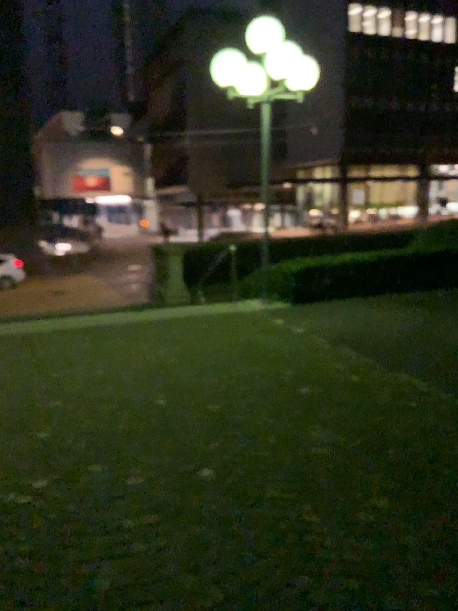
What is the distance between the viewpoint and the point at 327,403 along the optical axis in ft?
13.3

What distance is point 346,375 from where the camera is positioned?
4730mm

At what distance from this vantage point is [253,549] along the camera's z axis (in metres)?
2.36

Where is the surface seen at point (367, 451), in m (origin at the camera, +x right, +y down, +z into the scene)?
(0.88, 0.96, 3.26)

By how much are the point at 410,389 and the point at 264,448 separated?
165cm

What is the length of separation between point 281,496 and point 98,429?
1.53 meters

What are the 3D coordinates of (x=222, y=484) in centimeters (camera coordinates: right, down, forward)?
(-3, 105, 292)

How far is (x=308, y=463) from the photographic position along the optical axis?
3123mm

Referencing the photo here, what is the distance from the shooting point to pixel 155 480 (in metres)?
3.00

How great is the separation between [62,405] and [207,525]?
2.06 meters

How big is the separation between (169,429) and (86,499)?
3.12 feet

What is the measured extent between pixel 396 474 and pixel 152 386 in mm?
2321

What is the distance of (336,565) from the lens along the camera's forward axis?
2.24 metres

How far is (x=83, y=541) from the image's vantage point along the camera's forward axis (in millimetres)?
2443

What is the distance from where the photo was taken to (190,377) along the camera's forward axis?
15.9ft

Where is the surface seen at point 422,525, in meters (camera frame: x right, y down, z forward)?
(0.94, 1.09, 2.50)

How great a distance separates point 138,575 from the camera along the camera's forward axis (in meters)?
2.21
